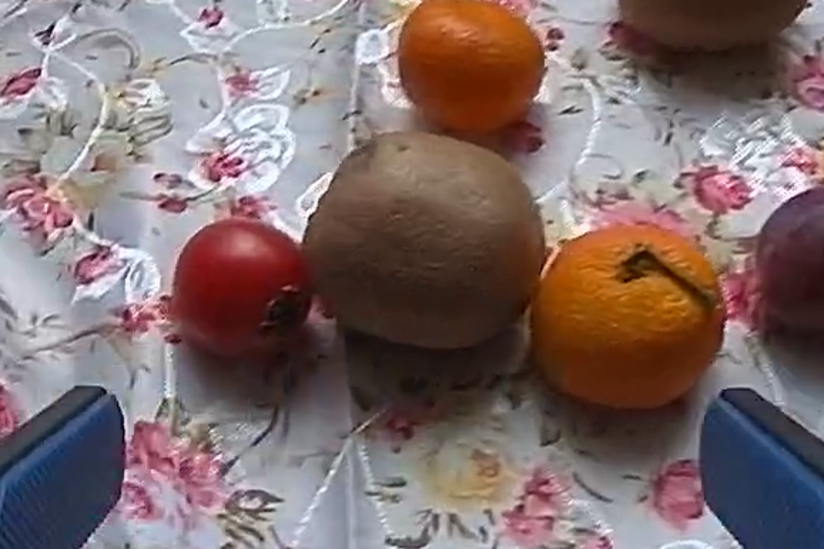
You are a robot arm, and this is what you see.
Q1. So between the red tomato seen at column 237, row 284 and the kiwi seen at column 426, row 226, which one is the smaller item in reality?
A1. The red tomato

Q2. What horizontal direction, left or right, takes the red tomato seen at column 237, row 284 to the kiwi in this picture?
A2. Right

